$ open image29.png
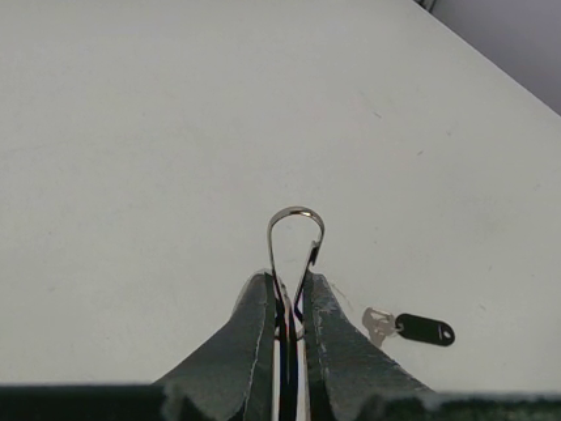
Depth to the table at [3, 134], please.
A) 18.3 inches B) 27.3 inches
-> A) 18.3 inches
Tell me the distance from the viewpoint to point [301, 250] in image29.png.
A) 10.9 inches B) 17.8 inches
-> B) 17.8 inches
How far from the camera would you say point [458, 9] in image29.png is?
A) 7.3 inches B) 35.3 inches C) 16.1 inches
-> B) 35.3 inches
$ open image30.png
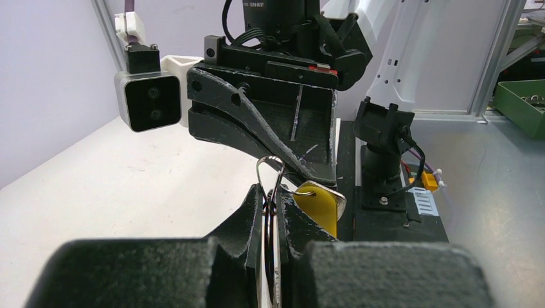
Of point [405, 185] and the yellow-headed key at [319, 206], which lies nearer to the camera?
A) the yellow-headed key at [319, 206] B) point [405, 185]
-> A) the yellow-headed key at [319, 206]
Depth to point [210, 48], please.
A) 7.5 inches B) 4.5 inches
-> A) 7.5 inches
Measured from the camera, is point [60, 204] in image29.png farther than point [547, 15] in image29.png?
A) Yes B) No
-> B) No
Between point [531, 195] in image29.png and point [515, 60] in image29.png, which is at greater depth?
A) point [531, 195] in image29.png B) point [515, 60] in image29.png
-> B) point [515, 60] in image29.png
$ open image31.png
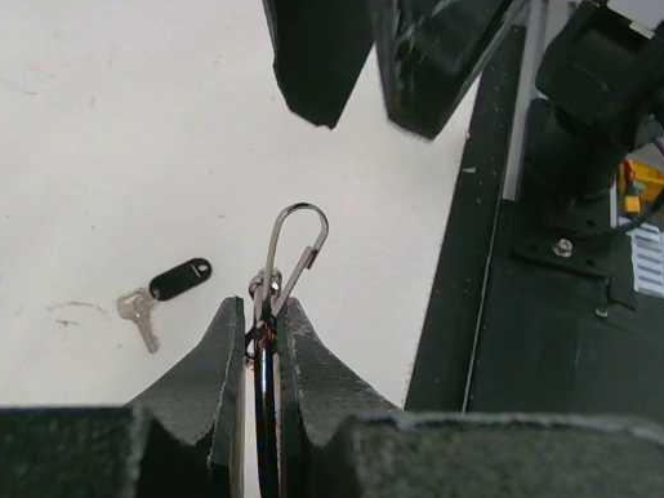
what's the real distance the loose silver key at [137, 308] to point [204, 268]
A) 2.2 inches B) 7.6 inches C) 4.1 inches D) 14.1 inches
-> A) 2.2 inches
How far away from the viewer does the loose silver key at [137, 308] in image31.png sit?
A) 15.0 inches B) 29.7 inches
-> A) 15.0 inches
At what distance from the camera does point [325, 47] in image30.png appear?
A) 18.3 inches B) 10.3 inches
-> B) 10.3 inches
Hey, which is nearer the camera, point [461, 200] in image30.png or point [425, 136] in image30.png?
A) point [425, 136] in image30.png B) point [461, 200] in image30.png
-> B) point [461, 200] in image30.png
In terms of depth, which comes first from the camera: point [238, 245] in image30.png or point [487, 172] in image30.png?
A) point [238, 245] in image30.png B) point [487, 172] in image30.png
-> A) point [238, 245] in image30.png
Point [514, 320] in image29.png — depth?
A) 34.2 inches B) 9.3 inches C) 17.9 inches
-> C) 17.9 inches
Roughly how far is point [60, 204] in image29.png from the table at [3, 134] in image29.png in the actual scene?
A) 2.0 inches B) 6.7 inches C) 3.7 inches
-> C) 3.7 inches
